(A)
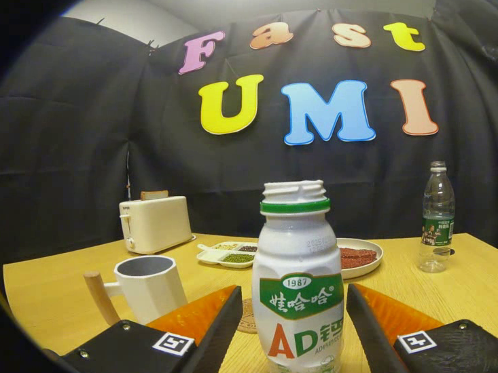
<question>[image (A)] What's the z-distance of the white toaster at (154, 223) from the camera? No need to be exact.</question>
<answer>564 millimetres or so.</answer>
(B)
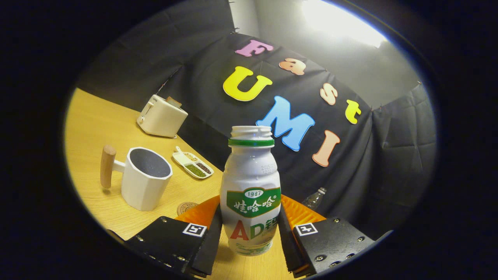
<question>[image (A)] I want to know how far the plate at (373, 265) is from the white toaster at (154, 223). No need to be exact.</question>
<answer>Estimated: 535 millimetres.</answer>
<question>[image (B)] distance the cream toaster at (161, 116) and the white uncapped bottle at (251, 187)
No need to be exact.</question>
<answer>About 502 millimetres, straight-line.</answer>
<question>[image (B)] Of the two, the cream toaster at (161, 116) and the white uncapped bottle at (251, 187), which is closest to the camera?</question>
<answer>the white uncapped bottle</answer>
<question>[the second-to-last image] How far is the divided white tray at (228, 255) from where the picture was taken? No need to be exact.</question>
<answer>Roughly 465 millimetres.</answer>
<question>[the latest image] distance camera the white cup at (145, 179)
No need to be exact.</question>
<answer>Somewhere near 101 millimetres.</answer>
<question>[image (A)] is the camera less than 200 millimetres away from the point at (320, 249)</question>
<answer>Yes</answer>
